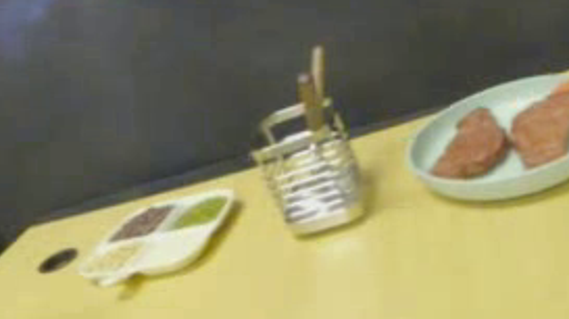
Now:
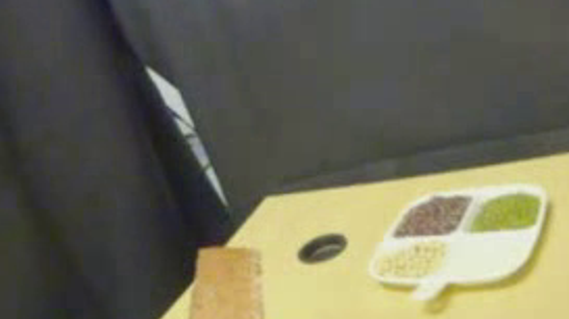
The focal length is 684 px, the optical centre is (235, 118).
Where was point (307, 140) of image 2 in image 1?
[57, 172]
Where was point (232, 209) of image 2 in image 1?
[0, 237]
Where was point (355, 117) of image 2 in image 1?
[98, 149]
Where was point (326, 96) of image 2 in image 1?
[71, 132]
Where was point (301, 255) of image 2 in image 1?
[41, 267]
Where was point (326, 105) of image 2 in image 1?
[71, 140]
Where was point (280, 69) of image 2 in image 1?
[29, 111]
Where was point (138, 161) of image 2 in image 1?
out of view
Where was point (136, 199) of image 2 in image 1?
out of view
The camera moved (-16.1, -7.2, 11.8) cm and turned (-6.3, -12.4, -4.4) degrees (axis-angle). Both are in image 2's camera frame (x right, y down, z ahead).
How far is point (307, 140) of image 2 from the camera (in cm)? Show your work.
Same point in image 1: (57, 172)
Lens distortion: too large to triangulate
Depth: about 106.7 cm
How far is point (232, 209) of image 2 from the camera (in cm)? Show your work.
Same point in image 1: (0, 237)
Lens distortion: too large to triangulate
Depth: about 116.5 cm
